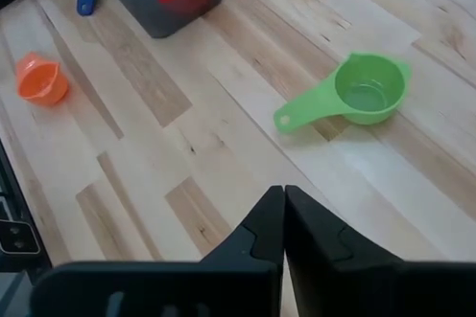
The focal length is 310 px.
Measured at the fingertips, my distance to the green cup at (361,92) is 27 cm.
